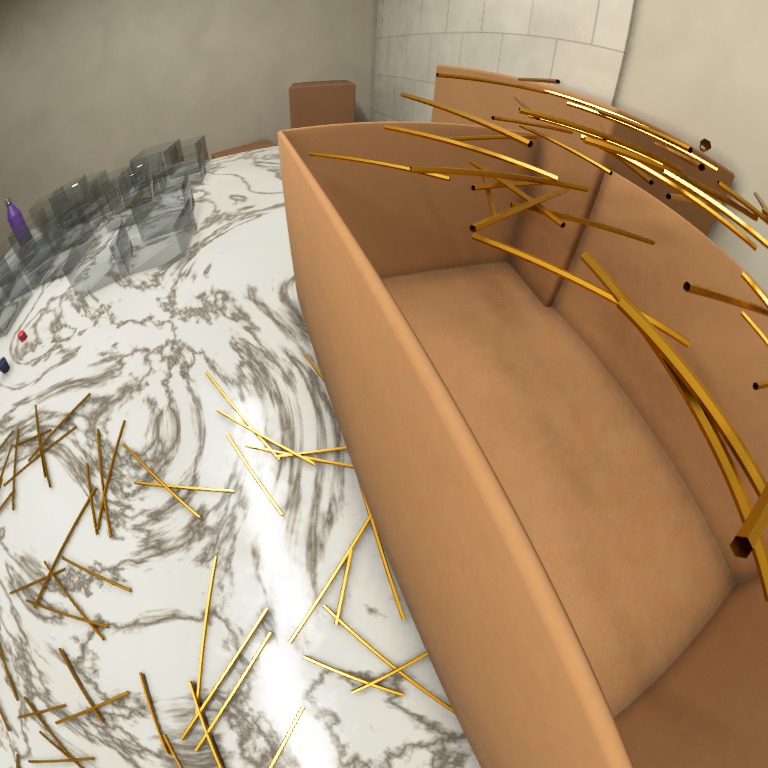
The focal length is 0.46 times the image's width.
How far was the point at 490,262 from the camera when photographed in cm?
69.1

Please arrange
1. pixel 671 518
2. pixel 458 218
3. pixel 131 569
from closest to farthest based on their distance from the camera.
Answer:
1. pixel 131 569
2. pixel 671 518
3. pixel 458 218

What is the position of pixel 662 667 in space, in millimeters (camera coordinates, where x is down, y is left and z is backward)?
(352, -346, -233)

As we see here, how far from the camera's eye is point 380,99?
1.93 meters

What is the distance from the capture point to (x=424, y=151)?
456mm

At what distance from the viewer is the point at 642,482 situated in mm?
396

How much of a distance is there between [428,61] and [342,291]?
1.97 meters

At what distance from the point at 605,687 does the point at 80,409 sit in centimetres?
84.3

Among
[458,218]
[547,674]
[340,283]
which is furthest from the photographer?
[458,218]

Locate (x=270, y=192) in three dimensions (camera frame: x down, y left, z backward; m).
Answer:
(-0.586, 0.347, -0.928)

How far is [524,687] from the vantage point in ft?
0.28

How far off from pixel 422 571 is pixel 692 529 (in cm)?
46.6

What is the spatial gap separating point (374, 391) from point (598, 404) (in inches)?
17.53

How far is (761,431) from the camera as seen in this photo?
25.5cm

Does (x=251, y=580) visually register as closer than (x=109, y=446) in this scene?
Yes

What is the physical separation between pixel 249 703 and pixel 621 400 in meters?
0.66

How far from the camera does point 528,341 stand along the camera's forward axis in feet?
1.81

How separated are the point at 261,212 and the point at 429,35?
4.866ft

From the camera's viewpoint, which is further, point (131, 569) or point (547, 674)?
point (131, 569)

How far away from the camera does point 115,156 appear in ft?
5.20

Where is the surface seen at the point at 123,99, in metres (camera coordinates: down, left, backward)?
(-1.884, 1.725, -1.308)

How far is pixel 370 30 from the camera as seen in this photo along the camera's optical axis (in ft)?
5.10

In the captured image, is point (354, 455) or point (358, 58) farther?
point (358, 58)
